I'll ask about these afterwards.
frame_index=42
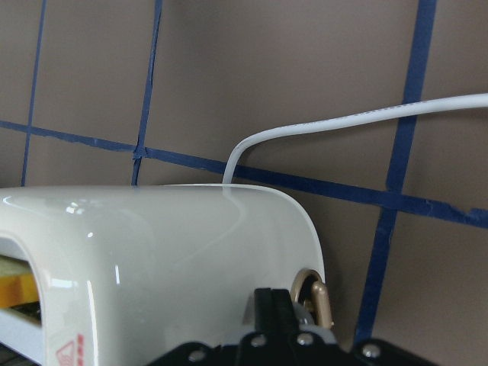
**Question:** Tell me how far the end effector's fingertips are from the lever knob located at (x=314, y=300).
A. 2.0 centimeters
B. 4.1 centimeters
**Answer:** B. 4.1 centimeters

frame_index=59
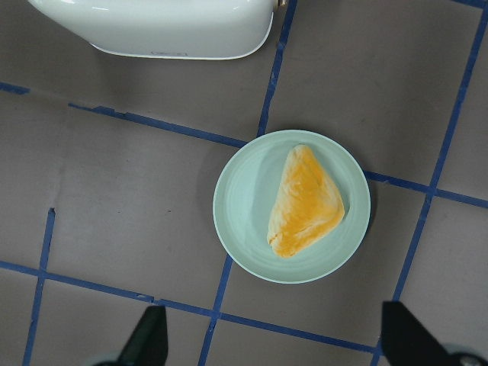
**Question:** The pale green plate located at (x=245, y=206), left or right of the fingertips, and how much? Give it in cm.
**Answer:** 1.4 centimeters to the left

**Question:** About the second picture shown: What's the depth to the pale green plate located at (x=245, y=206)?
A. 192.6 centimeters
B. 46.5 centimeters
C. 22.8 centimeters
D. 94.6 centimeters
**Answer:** B. 46.5 centimeters

